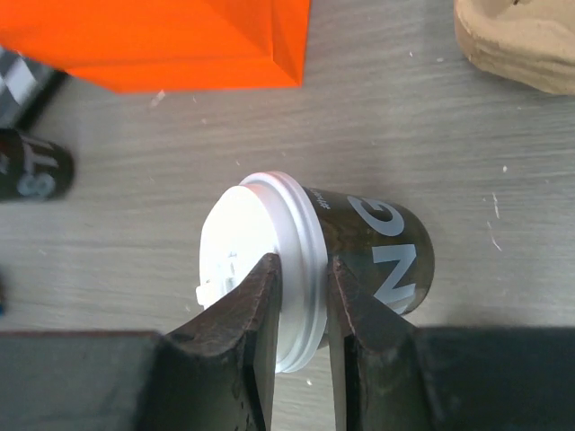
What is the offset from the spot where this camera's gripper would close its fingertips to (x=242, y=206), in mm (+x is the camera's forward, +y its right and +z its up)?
(22, -26, 24)

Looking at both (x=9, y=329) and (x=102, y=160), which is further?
(x=9, y=329)

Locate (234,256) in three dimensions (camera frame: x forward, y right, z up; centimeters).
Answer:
(17.7, -2.3, -1.9)

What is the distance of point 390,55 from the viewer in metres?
0.289

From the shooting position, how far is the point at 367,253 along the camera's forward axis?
0.181 meters

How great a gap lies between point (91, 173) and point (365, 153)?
290mm

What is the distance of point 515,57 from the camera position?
0.188 meters

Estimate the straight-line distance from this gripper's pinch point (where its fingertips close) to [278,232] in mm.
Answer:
17

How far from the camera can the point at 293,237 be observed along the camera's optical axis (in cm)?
15.1

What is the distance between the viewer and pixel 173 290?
1.183 feet

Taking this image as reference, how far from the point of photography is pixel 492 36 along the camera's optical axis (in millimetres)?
185

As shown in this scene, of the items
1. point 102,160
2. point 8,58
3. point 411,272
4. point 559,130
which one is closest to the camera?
point 411,272

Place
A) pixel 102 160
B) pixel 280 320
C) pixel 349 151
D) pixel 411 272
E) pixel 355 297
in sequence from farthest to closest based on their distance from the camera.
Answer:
pixel 102 160 → pixel 349 151 → pixel 411 272 → pixel 280 320 → pixel 355 297

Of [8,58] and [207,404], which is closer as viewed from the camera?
[207,404]

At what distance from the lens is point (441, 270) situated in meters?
0.263

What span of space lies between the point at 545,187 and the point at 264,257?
7.95 inches

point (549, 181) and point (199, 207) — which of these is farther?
point (199, 207)

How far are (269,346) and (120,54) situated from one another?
0.893 ft

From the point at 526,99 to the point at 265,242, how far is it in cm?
20.9

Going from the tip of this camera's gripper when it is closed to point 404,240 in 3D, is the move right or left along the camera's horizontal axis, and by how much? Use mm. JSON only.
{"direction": "right", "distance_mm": 61}

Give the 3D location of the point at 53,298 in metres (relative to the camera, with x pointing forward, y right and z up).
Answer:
(0.428, -0.250, -0.089)

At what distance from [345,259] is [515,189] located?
0.153 m

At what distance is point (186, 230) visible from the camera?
1.178 feet

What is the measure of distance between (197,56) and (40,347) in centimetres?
28.3

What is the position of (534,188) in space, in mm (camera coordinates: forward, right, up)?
(242, 161, 18)

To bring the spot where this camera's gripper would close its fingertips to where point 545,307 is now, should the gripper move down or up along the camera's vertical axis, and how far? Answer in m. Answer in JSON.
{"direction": "down", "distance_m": 0.039}

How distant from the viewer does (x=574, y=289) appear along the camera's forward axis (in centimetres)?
22.9
